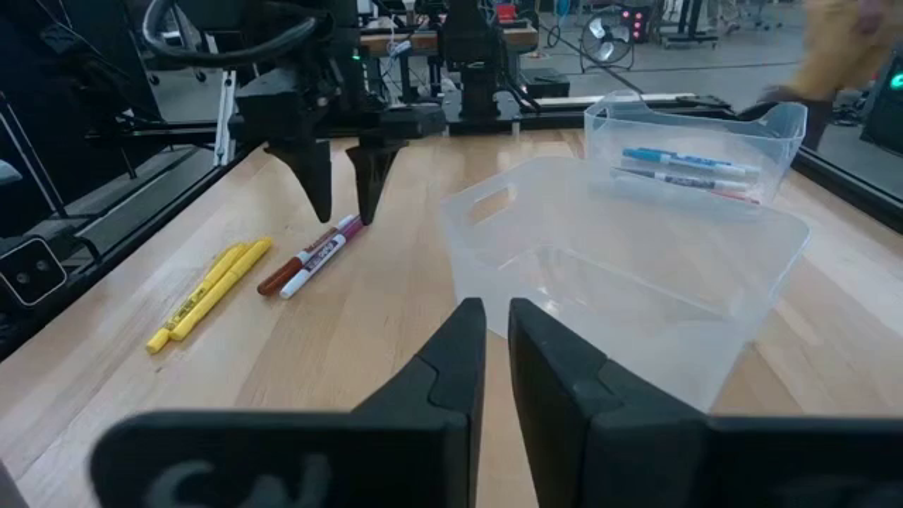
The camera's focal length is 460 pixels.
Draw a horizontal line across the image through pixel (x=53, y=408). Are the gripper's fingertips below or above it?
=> above
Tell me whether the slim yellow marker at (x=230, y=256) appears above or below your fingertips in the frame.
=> above
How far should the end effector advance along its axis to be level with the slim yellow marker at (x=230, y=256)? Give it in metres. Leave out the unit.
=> 0.282
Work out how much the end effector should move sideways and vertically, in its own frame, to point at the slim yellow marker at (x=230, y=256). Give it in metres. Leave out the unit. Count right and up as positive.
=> -0.209, -0.089
